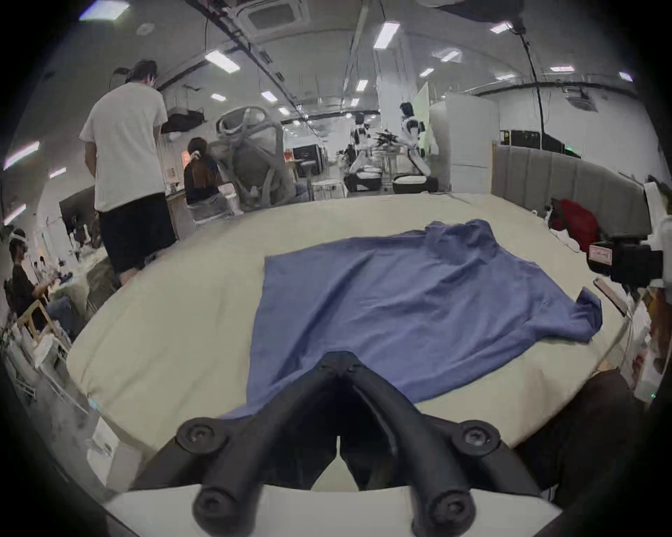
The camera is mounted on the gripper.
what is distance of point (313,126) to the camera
634.3 centimeters

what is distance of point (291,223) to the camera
77.7 centimeters

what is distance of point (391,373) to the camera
21.6 centimeters

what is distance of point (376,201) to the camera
95.8 centimeters

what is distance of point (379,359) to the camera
23.7 centimeters

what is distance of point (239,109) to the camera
80.1 centimeters

